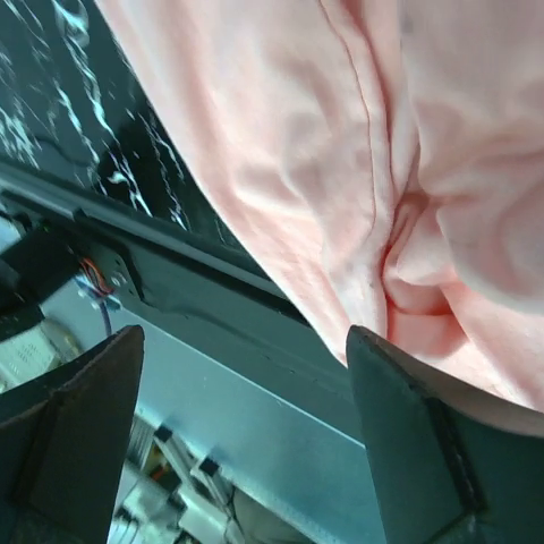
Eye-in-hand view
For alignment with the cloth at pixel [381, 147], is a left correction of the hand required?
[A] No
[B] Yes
A
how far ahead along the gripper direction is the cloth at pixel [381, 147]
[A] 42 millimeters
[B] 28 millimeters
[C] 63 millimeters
C
